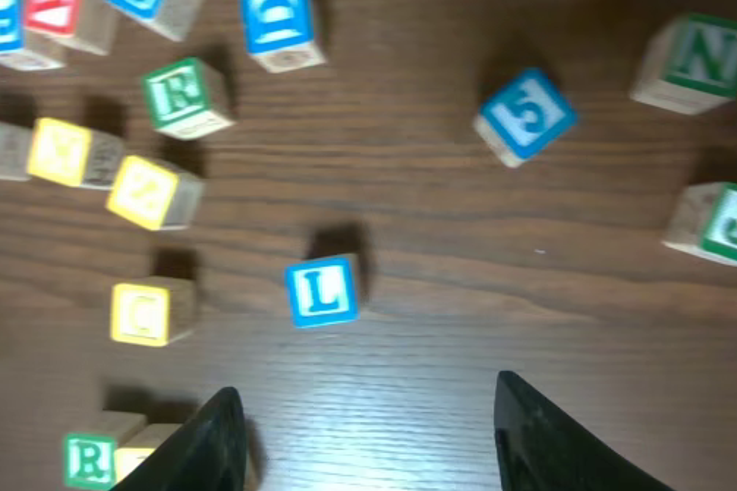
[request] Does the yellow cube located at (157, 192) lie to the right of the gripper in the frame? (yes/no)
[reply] no
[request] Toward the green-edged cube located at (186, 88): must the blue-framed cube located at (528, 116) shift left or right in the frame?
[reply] left
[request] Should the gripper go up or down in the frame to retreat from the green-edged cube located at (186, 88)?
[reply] down
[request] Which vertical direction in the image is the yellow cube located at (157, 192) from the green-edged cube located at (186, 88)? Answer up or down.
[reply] down
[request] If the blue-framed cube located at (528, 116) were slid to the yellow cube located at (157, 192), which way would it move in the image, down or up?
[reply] down
